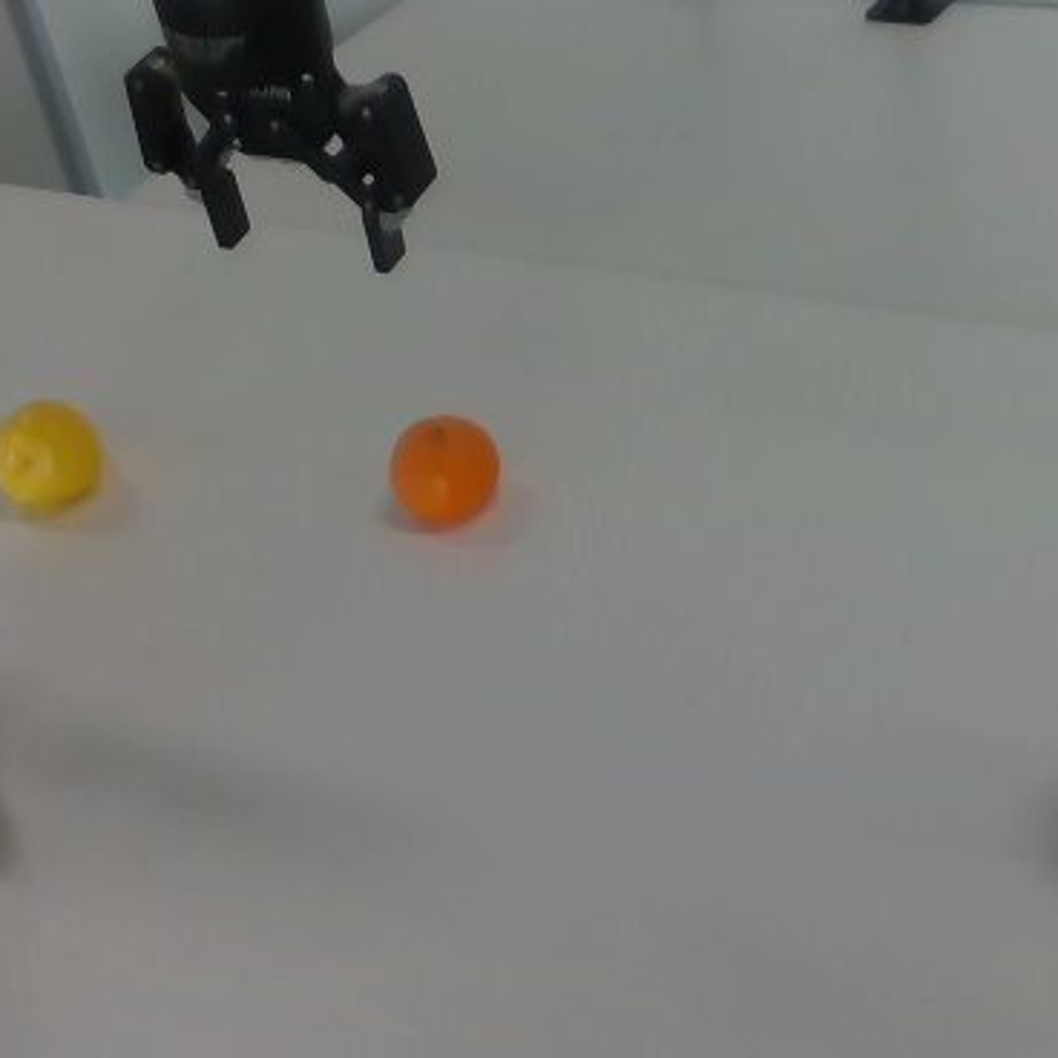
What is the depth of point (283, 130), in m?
0.825
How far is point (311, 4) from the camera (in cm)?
79.9
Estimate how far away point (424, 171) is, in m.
0.846
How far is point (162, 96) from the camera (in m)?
0.857
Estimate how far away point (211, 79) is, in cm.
79.5
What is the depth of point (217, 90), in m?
0.798
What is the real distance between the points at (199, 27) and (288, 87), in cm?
5.4
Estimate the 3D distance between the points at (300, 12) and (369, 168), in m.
0.093
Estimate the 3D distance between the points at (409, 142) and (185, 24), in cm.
11.6
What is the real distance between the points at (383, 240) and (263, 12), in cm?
13.6
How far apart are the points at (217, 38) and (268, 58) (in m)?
0.024
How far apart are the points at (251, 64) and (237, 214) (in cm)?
13.7
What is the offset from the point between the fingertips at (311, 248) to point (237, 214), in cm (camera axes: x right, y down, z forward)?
-4.1, -1.9, 0.9
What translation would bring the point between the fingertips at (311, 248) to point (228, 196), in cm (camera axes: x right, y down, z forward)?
-4.3, -2.7, 0.0
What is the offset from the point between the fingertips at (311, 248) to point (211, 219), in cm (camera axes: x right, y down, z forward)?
-5.1, -1.5, -0.3
